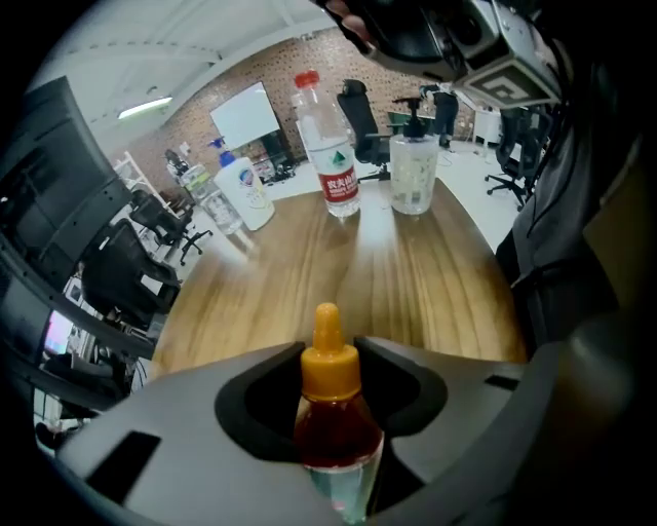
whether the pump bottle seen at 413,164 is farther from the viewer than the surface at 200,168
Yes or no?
no
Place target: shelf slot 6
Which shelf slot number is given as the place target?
Slot 6
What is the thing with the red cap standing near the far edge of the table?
A clear plastic bottle
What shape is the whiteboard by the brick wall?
The whiteboard is rectangular.
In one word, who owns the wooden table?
Unknown
